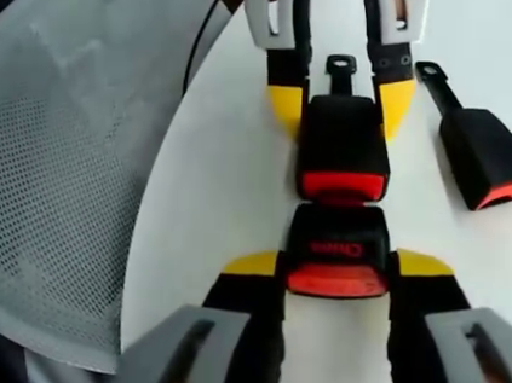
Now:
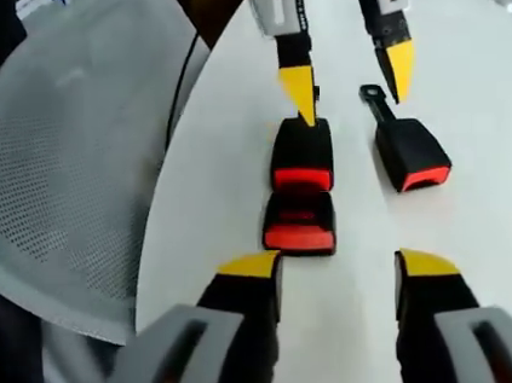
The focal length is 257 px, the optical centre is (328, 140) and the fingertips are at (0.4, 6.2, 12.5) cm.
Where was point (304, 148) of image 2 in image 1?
[343, 141]
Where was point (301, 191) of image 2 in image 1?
[341, 201]
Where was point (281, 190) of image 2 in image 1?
[312, 198]
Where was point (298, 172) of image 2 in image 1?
[335, 176]
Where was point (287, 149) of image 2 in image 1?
[317, 144]
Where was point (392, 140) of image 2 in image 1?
[465, 138]
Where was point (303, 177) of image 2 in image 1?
[342, 183]
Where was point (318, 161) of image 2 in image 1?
[363, 161]
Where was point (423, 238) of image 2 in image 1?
[499, 267]
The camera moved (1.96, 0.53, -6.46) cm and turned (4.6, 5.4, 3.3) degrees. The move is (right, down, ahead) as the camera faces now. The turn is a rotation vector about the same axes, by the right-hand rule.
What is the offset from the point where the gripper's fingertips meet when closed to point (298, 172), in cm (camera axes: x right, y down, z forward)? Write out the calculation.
Match in image 1: (335, 176)
Lens distortion: small
With the camera's turn undone = (335, 176) rotated by (-4.6, -5.4, -3.3) degrees = (313, 198)
Shift in y = 198 - 172 = 26 px
Pixels from centre = 198 - 140 = 58 px
Depth = (focal length × move down - pixels from centre × move ahead) / shift = (257 × 0.53 - 58 × (-6.46)) / 26 = (136.21 - (-374.68)) / 26 = 510.89 / 26 = 19.6 cm
Right of the camera = (x - centre x) × depth / focal length = (298 - 328) × 19.6 / 257 = -2.3 cm
Down from the camera = (y - centre y) × depth / focal length = (172 - 140) × 19.6 / 257 = 2.4 cm
Offset = (right, down, depth) - fingertips = (-2.3, 2.4, 19.6) - (0.4, 6.2, 12.5) = (-2.7, -3.8, 7.1) cm
Is that point where the fingertips would close? no
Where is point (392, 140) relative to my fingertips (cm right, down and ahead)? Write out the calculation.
Match in image 1: (465, 138)
Lens distortion: too large to triangulate
Depth ≈ 22.0 cm
Right of the camera ≈ 5.7 cm
Down from the camera ≈ 0.0 cm
Offset = (right, down, depth) - fingertips = (5.7, 0.0, 22.0) - (0.4, 6.2, 12.5) = (5.3, -6.2, 9.5) cm
Is that point where the fingertips would close? no
